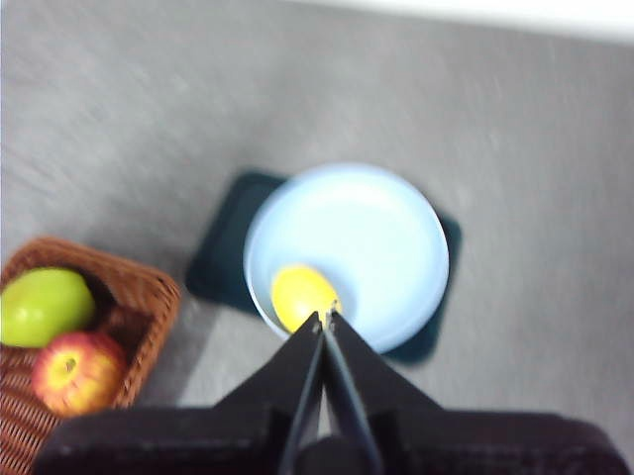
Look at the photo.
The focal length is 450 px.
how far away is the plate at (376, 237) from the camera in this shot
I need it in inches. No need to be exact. 18 in
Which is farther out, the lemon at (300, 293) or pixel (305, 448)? the lemon at (300, 293)
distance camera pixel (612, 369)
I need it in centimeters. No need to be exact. 39 cm
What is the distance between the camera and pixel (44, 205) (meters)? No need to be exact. 0.55 m
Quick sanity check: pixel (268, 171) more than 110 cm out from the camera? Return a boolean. false
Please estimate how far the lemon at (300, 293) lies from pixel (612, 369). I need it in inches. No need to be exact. 11 in
